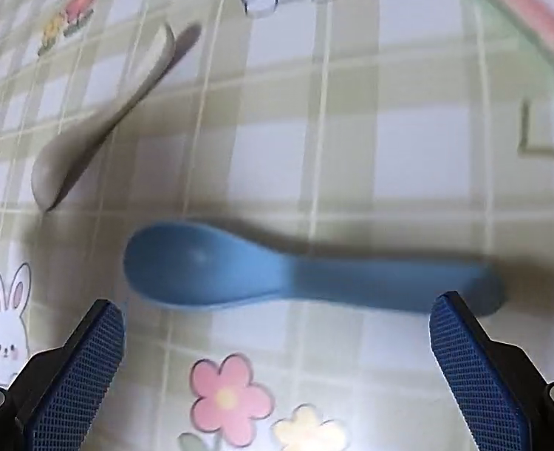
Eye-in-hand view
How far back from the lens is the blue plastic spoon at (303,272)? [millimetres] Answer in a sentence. That's 156 mm.
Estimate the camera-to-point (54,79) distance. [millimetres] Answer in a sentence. I'd say 304 mm.
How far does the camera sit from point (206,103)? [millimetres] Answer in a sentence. Its depth is about 214 mm.
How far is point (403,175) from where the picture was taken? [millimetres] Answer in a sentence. It's roughly 158 mm from the lens.
